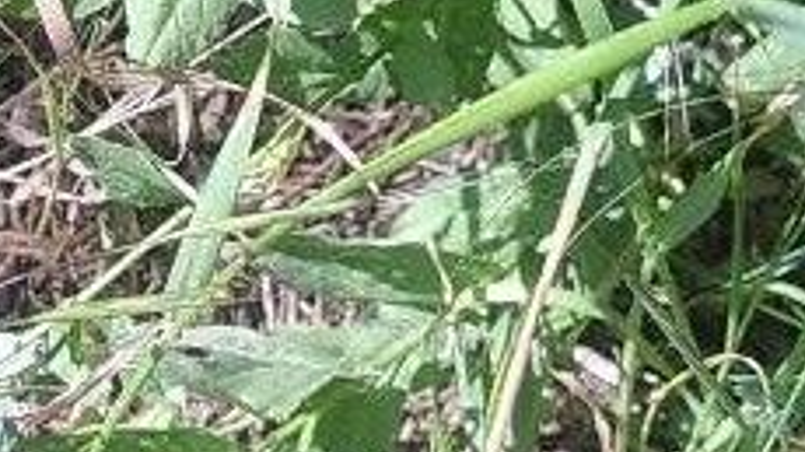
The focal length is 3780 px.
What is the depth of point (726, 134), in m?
0.795
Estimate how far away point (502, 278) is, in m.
0.772
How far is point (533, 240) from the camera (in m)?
0.766
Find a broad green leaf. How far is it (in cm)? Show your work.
Location: (288, 362)
Edge pixels: (169, 373), (418, 345)
Apparent span = √((418 − 169)² + (373 − 345)²) = 251 px
Physical span ≈ 5.0 cm
Depth = focal length × physical span / apparent span = 3780 × 5.0 / 251 = 75.3 cm
